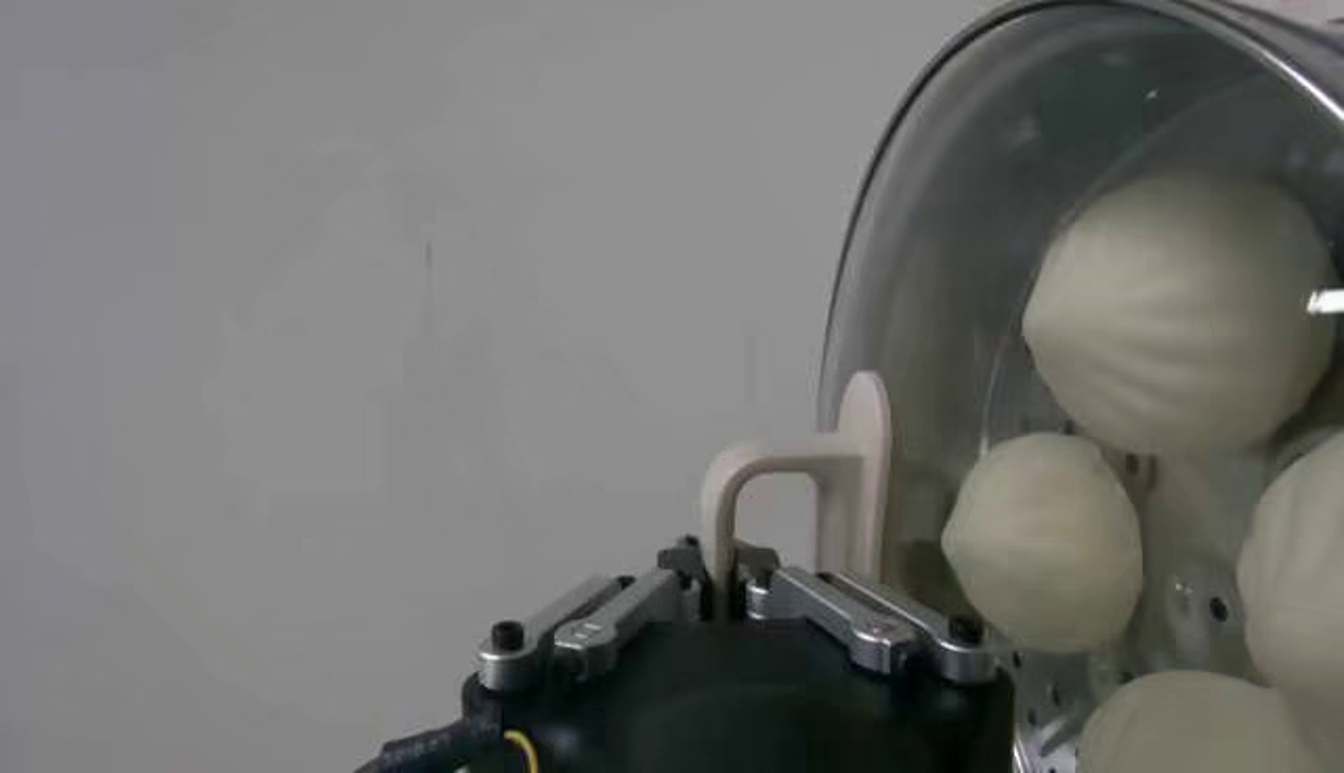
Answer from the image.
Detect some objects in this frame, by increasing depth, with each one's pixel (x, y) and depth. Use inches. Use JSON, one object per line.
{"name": "white steamed bun", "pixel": [1290, 570], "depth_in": 4.9}
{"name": "white steamed bun", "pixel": [1168, 316], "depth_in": 6.7}
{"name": "white steamed bun", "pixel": [1162, 721], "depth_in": 6.9}
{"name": "white steamed bun", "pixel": [1042, 538], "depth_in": 9.0}

